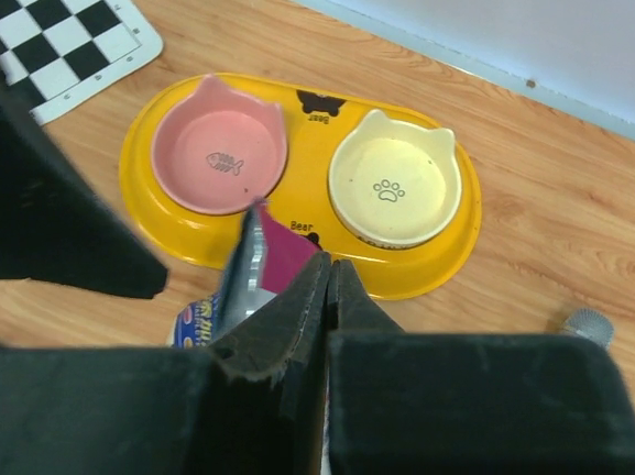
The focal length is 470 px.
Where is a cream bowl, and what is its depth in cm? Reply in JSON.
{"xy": [393, 178], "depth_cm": 47.7}
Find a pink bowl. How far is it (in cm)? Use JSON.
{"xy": [218, 156], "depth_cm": 47.4}
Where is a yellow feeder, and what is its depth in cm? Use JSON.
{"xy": [310, 184], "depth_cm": 45.2}
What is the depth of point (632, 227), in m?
0.529
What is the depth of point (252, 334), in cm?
8.6
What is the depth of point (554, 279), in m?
0.502
